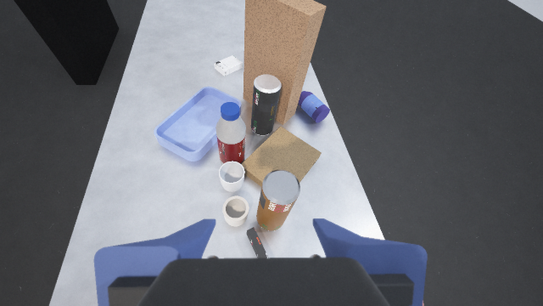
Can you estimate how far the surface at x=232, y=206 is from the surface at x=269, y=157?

122 millimetres

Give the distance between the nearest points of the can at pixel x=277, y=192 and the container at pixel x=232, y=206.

15 millimetres

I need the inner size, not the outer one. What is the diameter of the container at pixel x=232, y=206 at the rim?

35 millimetres

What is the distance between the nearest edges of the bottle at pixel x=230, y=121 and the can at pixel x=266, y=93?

58 millimetres

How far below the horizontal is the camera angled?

55°

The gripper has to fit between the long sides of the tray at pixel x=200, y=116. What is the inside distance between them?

102 millimetres

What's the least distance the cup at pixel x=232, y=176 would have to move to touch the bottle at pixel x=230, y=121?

6 millimetres

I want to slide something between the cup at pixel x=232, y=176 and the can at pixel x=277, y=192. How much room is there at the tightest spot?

52 millimetres

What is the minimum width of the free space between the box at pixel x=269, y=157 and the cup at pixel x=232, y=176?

7 millimetres

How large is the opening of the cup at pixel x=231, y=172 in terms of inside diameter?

43 millimetres

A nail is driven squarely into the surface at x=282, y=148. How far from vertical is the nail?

0°

